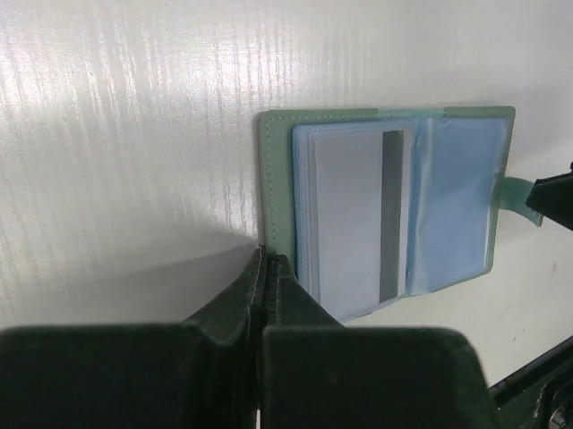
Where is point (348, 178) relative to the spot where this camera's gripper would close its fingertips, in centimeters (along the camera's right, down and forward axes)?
(3.3, -3.7, 0.5)

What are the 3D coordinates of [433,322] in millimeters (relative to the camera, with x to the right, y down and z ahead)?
(91, 65, 219)

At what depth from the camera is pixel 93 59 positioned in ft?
0.355

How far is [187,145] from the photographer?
0.127m

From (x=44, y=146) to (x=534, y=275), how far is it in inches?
12.61

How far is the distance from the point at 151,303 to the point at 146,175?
0.160ft

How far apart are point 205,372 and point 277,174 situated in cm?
10.6

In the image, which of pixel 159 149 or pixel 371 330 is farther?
pixel 159 149

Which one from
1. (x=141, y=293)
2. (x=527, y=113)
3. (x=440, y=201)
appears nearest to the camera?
(x=141, y=293)

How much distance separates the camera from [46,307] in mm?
117

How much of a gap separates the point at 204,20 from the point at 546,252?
0.293 metres

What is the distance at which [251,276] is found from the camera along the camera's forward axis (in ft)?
0.371

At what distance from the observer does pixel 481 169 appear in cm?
19.9

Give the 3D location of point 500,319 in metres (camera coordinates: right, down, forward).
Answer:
(0.160, 0.076, 0.261)

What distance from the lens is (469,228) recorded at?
0.675ft

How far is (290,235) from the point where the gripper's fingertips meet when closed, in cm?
1.4

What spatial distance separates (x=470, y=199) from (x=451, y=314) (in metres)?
0.079

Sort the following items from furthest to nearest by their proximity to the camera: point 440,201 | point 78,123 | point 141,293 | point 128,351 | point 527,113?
point 527,113
point 440,201
point 141,293
point 78,123
point 128,351

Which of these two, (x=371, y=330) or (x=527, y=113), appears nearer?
(x=371, y=330)

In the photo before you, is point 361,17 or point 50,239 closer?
point 50,239

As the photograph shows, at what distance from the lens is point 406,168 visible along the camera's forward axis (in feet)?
0.555

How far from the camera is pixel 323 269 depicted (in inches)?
6.25

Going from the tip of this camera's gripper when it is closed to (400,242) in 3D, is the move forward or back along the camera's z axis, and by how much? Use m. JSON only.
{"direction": "forward", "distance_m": 0.029}

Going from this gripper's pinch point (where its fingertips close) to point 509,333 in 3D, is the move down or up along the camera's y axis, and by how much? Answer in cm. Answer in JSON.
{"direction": "down", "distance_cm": 7.2}

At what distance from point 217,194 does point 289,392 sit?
4.43 inches

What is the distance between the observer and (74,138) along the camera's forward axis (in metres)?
0.110

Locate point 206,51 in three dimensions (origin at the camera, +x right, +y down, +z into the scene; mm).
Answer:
(-29, -59, 123)
